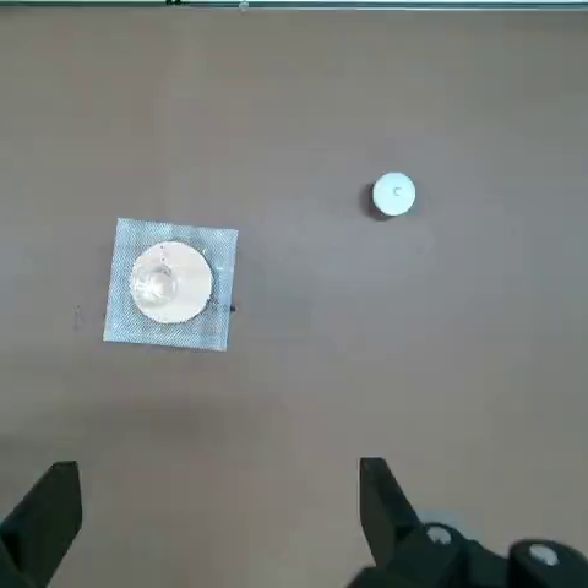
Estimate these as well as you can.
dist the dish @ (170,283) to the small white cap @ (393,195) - 30 cm.
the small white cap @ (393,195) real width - 5 cm.
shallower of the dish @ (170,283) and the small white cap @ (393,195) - The dish.
